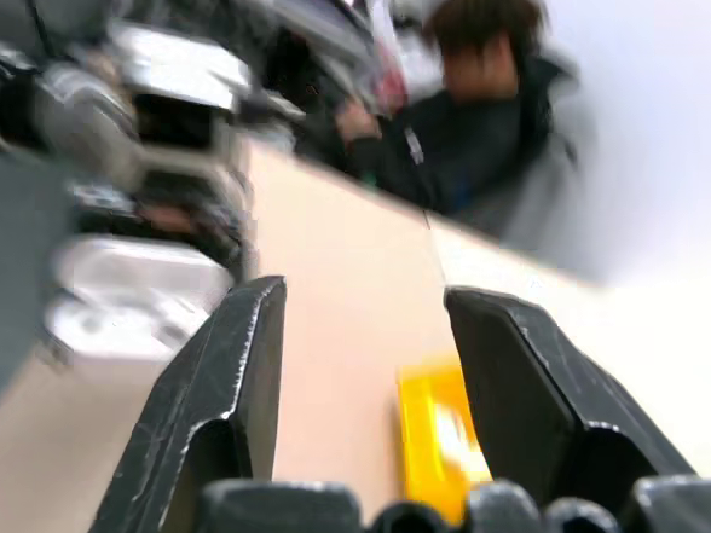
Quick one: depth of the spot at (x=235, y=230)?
0.239 m.

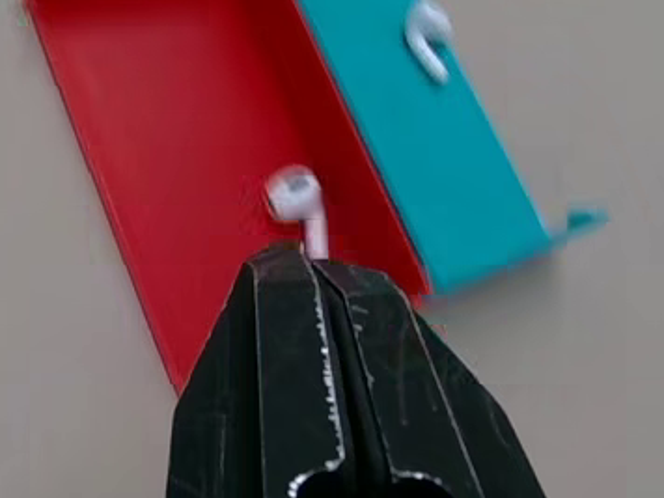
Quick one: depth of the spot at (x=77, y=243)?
0.211 m.

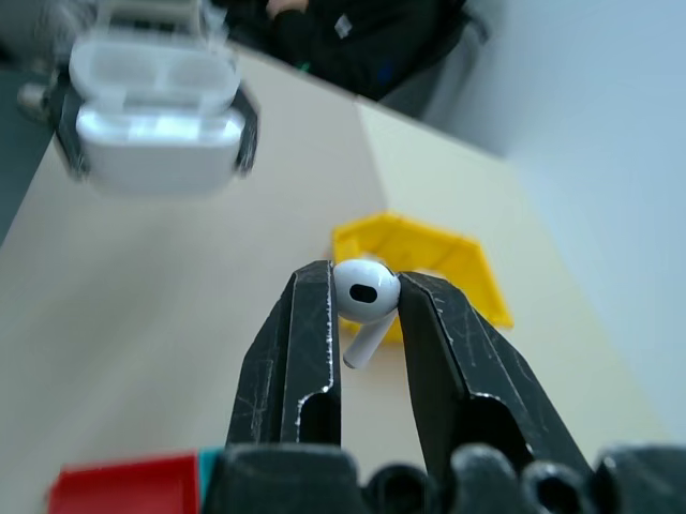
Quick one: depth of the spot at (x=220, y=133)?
0.136 m.

